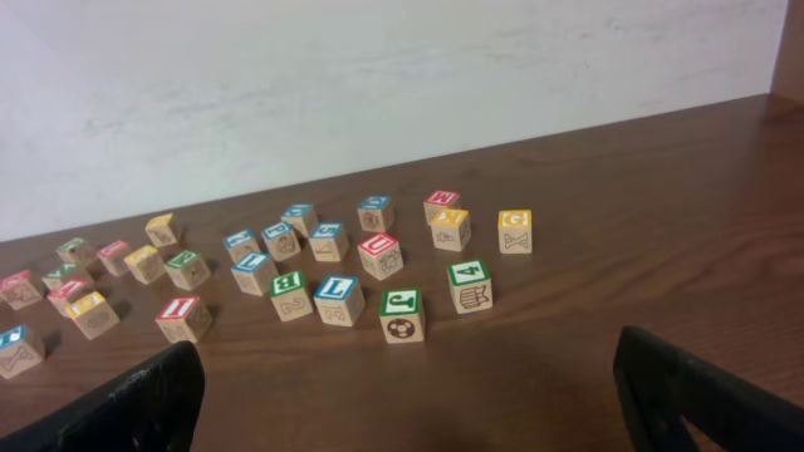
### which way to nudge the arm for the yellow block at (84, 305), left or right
Left.

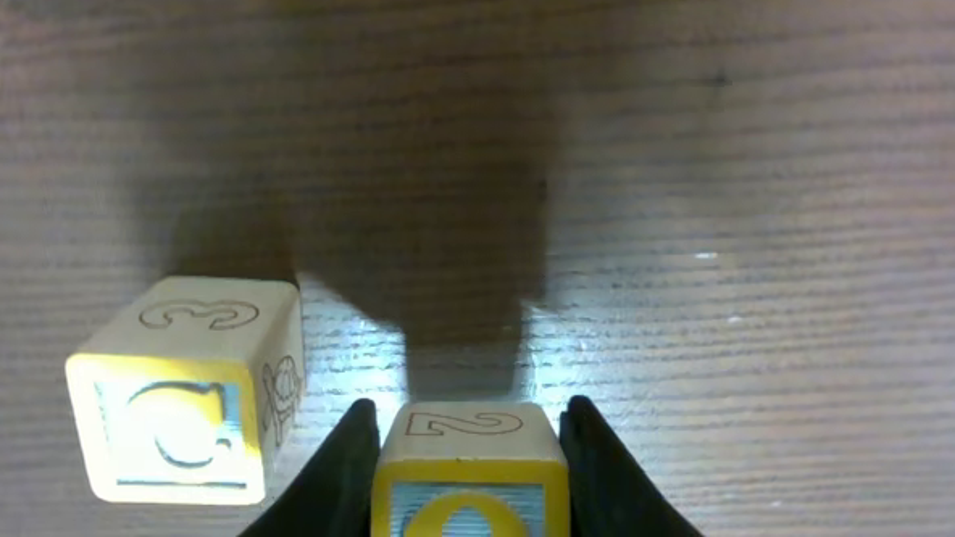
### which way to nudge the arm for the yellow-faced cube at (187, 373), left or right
Left.

